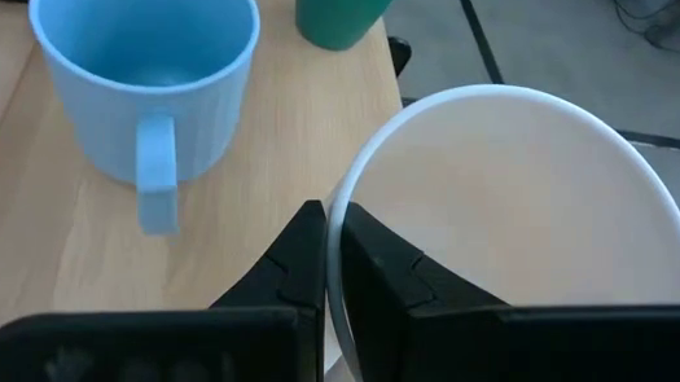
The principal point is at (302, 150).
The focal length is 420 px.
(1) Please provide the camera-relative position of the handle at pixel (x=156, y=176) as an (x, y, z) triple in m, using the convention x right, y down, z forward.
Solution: [-0.049, 0.010, 0.143]
